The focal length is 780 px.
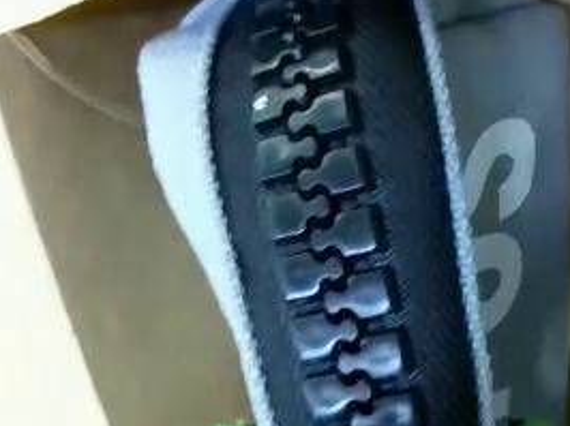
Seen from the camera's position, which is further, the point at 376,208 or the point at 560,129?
the point at 560,129

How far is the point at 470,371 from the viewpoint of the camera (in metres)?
0.11

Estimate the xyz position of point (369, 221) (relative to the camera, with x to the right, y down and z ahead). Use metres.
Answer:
(0.011, 0.001, 0.103)

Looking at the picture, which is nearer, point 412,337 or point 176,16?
point 412,337

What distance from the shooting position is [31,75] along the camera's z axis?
15.5 centimetres

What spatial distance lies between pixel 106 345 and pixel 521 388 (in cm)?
9.2

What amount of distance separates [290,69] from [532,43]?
0.07 metres

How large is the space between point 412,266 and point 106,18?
9.7cm

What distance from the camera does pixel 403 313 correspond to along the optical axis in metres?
0.10

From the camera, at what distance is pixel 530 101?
0.15 metres

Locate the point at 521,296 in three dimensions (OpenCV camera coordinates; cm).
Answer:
(5.0, 1.7, 16.1)

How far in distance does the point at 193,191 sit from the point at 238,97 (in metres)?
0.02

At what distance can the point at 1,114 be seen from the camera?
5.89 inches

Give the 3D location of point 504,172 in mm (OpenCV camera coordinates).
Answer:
(43, -8, 150)

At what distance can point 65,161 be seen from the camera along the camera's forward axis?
16.1 centimetres

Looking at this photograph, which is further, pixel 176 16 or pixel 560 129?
pixel 176 16

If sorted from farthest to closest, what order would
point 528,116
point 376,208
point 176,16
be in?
point 176,16, point 528,116, point 376,208

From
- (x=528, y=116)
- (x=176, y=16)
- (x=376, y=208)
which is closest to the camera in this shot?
(x=376, y=208)

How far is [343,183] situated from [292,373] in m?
0.03

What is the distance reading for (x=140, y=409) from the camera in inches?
6.80

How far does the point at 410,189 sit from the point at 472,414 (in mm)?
34

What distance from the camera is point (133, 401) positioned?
171mm

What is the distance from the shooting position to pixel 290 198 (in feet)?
0.34
